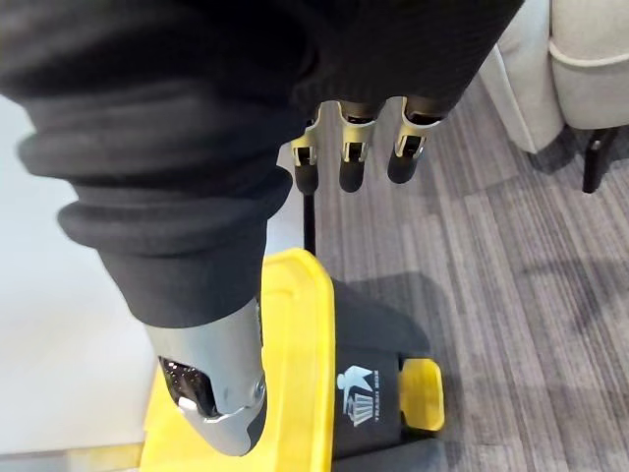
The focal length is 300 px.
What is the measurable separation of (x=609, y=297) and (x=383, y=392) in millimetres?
407

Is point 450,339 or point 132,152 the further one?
point 450,339

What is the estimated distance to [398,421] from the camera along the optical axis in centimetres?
47.4

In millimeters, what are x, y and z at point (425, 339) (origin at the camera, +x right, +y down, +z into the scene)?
(256, 201, 643)

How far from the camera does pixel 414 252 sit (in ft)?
2.42

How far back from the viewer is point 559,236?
1.825 feet

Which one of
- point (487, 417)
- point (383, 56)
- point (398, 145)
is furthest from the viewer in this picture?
point (487, 417)

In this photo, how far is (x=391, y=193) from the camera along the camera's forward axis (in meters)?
0.85

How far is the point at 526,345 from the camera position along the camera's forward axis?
53.0cm

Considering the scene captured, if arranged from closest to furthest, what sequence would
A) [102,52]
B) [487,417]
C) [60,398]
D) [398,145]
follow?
1. [102,52]
2. [398,145]
3. [60,398]
4. [487,417]

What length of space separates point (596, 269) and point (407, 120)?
1.976 feet

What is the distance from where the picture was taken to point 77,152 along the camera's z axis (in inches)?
1.64

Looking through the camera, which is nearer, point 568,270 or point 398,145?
point 398,145

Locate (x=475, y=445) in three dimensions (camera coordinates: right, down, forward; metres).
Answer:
(0.298, 0.352, 0.522)

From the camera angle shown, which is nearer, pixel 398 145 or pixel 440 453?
pixel 398 145

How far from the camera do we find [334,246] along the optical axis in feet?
3.04

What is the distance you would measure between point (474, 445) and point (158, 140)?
26.95 inches

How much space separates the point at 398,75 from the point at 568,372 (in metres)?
0.63

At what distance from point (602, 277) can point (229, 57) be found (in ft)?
2.26

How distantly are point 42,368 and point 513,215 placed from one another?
2.803 feet

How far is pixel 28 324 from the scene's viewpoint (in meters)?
0.41

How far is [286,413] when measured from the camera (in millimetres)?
300

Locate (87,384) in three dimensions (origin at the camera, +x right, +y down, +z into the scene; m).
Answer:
(-0.320, 0.203, 0.433)
